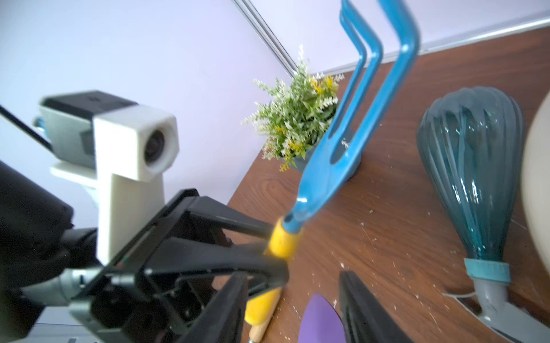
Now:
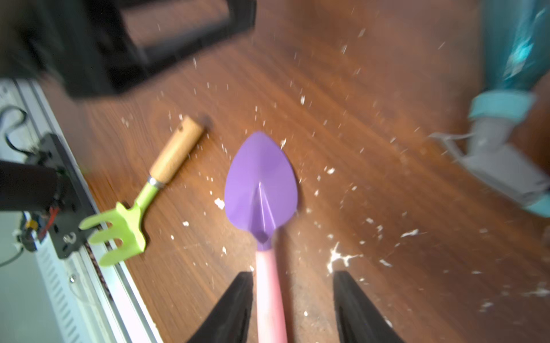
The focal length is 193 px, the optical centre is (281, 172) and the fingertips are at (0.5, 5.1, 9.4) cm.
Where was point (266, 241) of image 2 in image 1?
out of view
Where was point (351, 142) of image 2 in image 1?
[384, 301]
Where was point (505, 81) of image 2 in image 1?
[479, 250]
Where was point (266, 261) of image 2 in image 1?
out of view
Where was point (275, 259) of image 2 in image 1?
out of view
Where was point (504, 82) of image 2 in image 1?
[478, 252]
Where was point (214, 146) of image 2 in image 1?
[289, 308]
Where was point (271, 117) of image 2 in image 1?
[323, 280]
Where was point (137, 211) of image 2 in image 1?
out of view
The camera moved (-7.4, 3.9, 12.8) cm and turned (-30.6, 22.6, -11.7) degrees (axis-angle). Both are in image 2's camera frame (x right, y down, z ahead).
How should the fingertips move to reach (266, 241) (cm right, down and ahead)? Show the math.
Same point in image 1: out of view, so can't triangulate
Depth: about 18.3 cm
Right of the camera: about -1.5 cm
Down from the camera: about 6.2 cm
Offset = (right, down, depth) - fingertips = (-1.5, 6.2, 18.3) - (0.5, 5.1, 9.4) = (-2.0, 1.1, 8.9) cm
Between the fingers? no
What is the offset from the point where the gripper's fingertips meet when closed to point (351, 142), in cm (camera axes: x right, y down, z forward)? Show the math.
Same point in image 1: (384, 301)
Lens distortion: small
Corrected for the turn = (384, 301) rotated by (30.6, -22.6, 11.7) degrees = (278, 184)
Disparity in x = 278 - 351 = -73 px
Pixels from centre = 278 - 281 = -3 px
Depth = (focal length * move right - pixels from centre * move ahead) / disparity = (193 * (-7.4) - (-3) * 12.8) / (-73) = (-1428.2 - (-38.4)) / (-73) = -1389.8 / (-73) = 19.0 cm
Right of the camera: about 6.8 cm
Down from the camera: about -2.7 cm
Offset = (right, down, depth) - fingertips = (6.8, -2.7, 19.0) - (0.5, 5.1, 9.4) = (6.3, -7.8, 9.6) cm
Between the fingers? no
